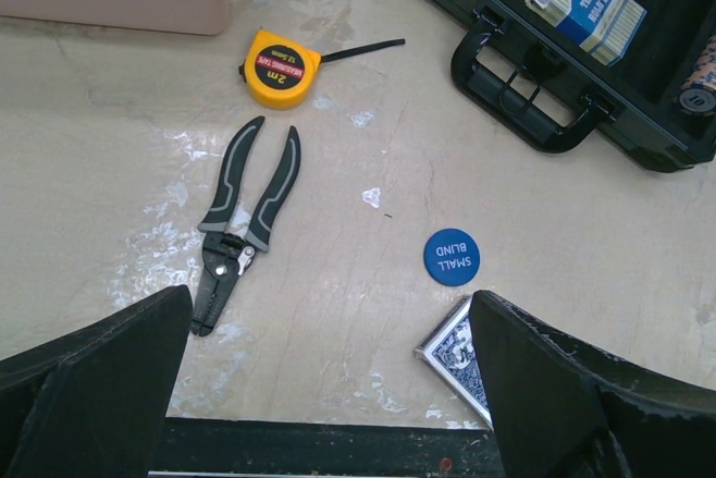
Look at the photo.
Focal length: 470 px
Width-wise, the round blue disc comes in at 0.048 meters.
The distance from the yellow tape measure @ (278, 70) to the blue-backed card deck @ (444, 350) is 0.259 meters.
